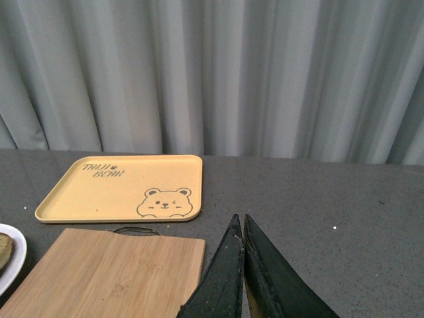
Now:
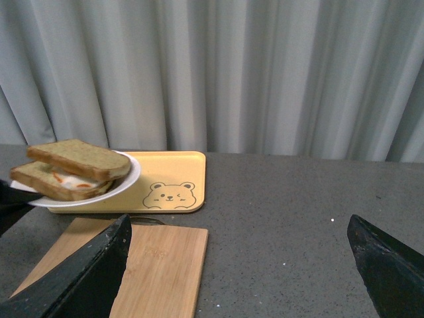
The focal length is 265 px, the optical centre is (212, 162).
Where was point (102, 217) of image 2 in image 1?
[94, 227]
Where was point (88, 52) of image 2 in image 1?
[79, 52]
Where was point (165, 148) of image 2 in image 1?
[161, 152]
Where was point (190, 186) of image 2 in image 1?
[186, 192]
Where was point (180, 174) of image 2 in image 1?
[176, 179]
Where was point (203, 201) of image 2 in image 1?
[199, 209]
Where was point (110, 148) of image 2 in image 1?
[103, 151]
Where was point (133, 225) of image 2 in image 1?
[126, 236]
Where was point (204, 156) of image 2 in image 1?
[200, 159]
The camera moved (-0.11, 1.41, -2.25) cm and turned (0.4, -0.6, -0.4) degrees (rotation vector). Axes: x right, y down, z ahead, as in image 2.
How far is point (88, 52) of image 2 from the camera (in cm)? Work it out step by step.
Same point in image 1: (79, 52)
Lens distortion: small
Without the rotation = (79, 52) rotated by (-0.4, 0.6, 0.4) degrees = (84, 54)
Disparity in x = 84 - 88 = -4 px, too small to triangulate
Estimated depth: about 62.4 cm
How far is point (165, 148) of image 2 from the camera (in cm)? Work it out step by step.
Same point in image 1: (161, 152)
Lens distortion: small
Without the rotation = (161, 152) rotated by (-0.4, 0.6, 0.4) degrees = (164, 154)
Disparity in y = 154 - 148 = 6 px, too small to triangulate
Estimated depth: about 75.0 cm
